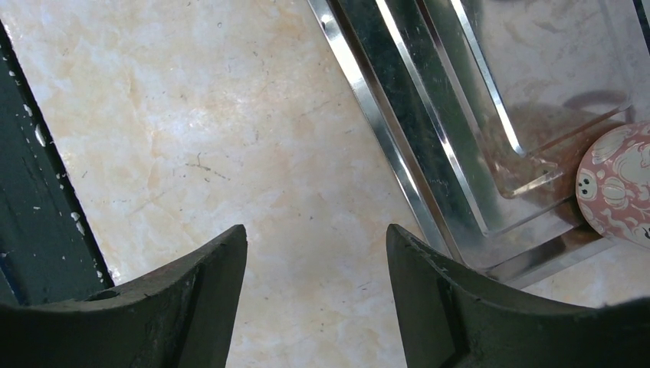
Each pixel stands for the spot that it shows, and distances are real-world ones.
The segment joining point (281, 304) and point (523, 186) has a length of 0.199 metres.
Point (293, 305) lies at roughly 0.254 metres from the camera.
Point (523, 186) lies at roughly 0.239 metres from the camera.
The range from the camera to point (281, 304) is 0.253 metres.
Taking depth into account, point (149, 297) and point (293, 305) are 0.196 metres apart.
Measured point to point, point (629, 241) and point (322, 175) are 0.201 metres apart.
